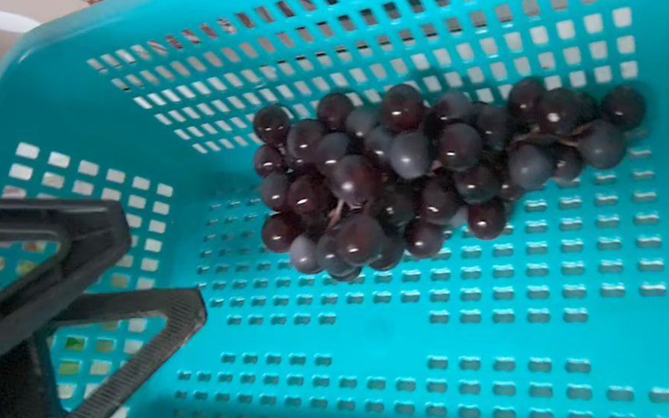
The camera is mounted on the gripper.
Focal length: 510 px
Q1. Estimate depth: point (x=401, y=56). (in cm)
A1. 21.7 centimetres

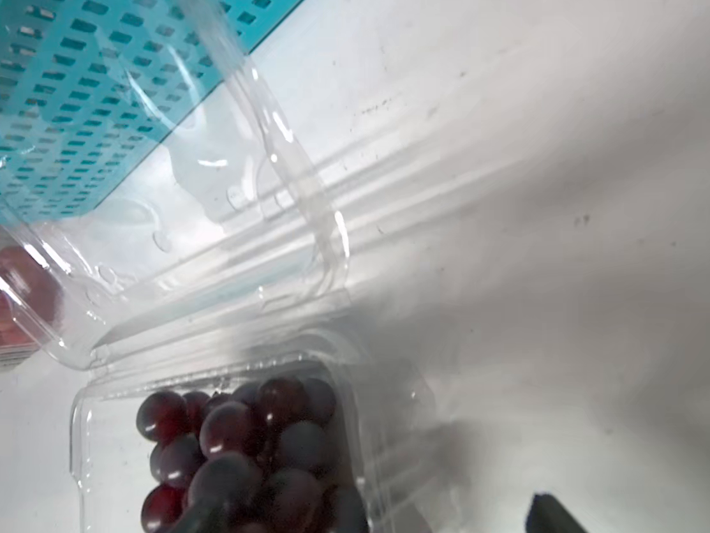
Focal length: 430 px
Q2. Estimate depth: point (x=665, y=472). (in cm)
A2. 10.4 centimetres

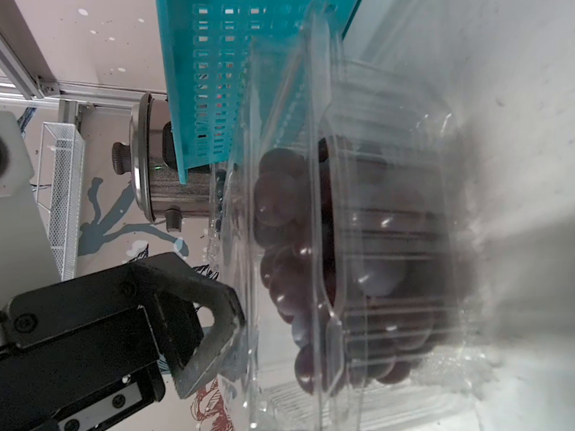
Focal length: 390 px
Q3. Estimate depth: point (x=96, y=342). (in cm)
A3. 18.7 centimetres

